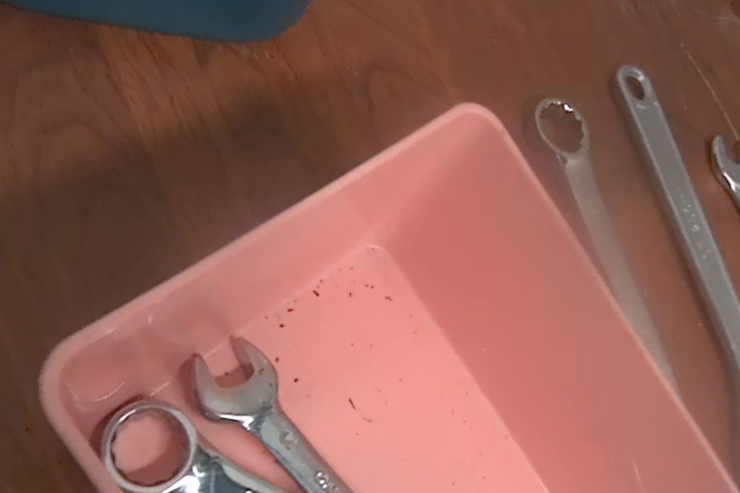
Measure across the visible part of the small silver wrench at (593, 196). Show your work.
Physical size ≈ 13.8 cm
Edge pixels: (548, 97), (668, 359)
Size in the image = √((668 - 548)² + (359 - 97)²) = 288 px
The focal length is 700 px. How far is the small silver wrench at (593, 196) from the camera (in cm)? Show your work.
Distance = focal length × physical size / size in the image = 700 × 13.8 / 288 = 33.5 cm
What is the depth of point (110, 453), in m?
0.222
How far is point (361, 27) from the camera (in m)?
0.315
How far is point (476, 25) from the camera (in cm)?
34.8
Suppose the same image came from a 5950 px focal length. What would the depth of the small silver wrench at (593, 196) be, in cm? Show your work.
Distance = focal length × physical size / size in the image = 5950 × 13.8 / 288 = 285.1 cm
